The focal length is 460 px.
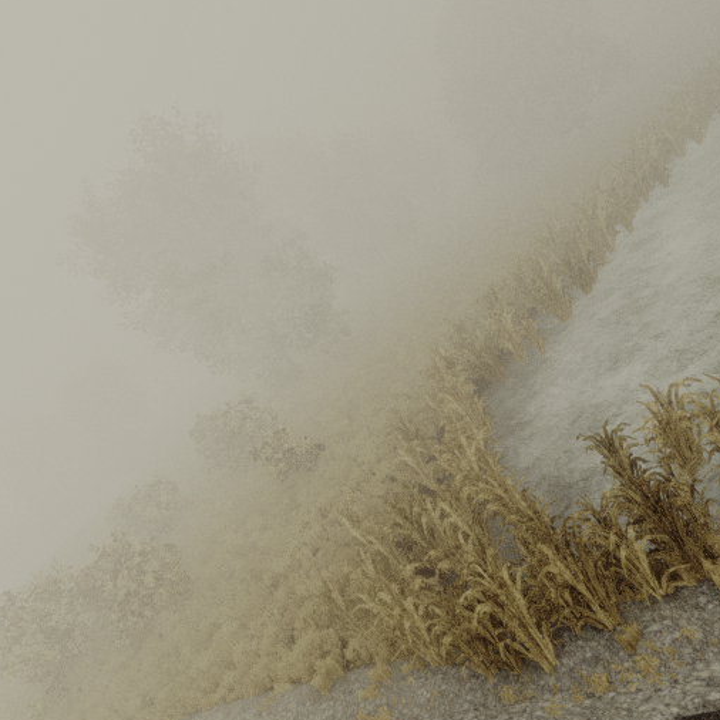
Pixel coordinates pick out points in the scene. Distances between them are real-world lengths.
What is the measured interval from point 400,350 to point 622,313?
9765mm

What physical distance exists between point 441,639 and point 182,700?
6682 millimetres

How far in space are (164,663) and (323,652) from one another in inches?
208

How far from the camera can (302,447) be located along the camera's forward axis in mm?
16276

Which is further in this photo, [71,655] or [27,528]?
[27,528]

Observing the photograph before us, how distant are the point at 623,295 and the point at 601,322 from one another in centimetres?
137

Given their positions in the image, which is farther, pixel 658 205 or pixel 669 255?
pixel 658 205

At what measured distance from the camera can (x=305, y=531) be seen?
1320 centimetres

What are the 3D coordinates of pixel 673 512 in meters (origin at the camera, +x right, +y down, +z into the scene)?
(3.87, 1.87, 5.90)

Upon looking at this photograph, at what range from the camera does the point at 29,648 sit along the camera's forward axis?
1296cm

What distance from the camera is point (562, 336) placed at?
14.0 meters

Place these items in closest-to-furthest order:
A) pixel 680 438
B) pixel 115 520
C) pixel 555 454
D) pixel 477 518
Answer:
1. pixel 680 438
2. pixel 477 518
3. pixel 555 454
4. pixel 115 520

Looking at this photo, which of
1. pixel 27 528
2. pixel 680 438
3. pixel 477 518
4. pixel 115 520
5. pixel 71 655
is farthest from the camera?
pixel 27 528

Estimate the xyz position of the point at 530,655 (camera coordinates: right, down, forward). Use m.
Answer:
(2.04, 3.56, 5.77)

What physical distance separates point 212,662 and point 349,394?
38.1ft

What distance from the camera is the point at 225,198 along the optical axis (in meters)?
26.4

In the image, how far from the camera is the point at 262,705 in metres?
8.26

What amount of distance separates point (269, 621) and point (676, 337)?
444 inches

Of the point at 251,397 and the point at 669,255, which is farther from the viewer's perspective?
the point at 251,397

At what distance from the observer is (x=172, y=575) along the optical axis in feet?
45.1
